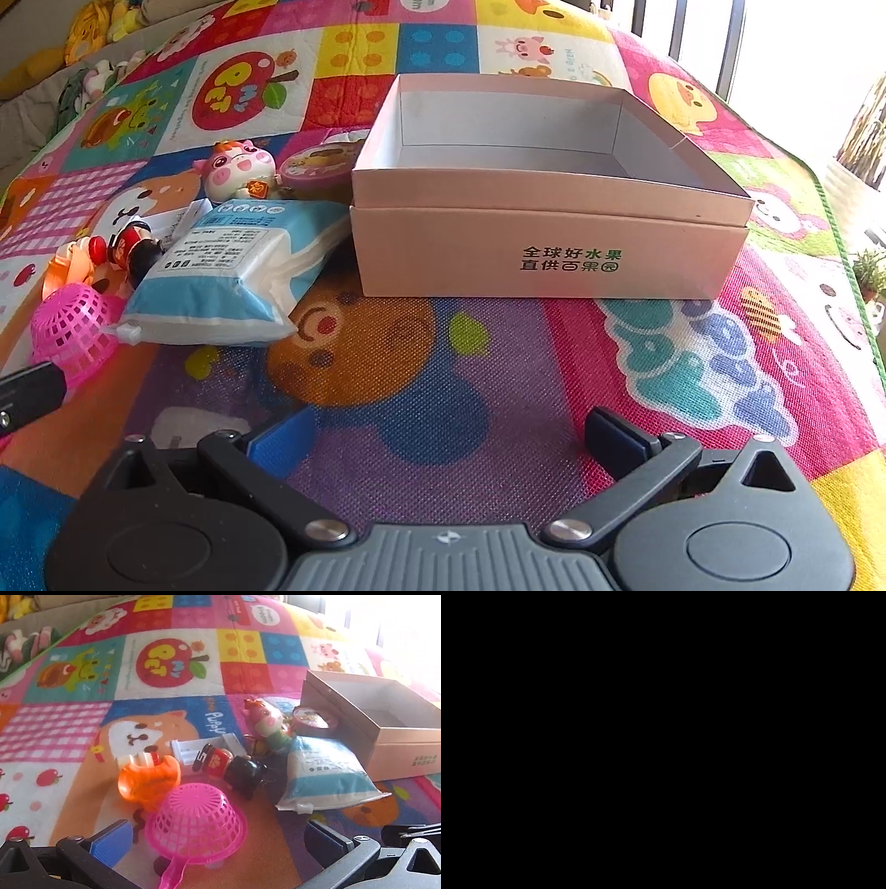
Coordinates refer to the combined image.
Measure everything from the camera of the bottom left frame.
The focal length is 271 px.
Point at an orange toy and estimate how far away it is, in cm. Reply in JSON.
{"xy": [147, 780], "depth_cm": 22.9}
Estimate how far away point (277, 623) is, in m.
0.581
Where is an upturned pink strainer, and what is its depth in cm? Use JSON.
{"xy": [197, 829], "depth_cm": 18.4}
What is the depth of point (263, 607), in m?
0.604
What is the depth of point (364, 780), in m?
0.200
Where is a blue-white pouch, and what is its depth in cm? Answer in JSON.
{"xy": [325, 777], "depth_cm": 20.3}
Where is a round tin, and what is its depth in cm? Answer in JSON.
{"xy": [312, 722], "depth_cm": 29.2}
